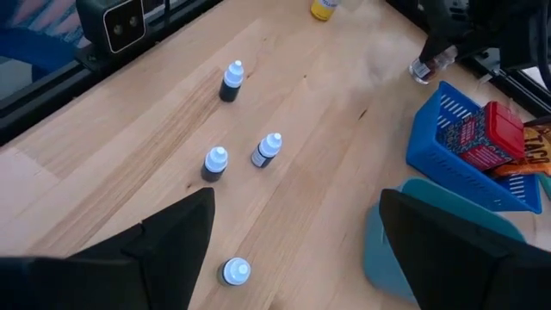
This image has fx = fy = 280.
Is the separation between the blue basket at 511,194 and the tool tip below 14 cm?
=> no
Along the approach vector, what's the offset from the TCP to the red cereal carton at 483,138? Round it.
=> roughly 18 cm
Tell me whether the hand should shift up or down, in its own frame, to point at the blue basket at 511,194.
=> down
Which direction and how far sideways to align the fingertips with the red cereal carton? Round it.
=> 21 cm to the right
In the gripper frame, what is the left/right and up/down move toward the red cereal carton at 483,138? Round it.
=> 21 cm to the right / 3 cm down
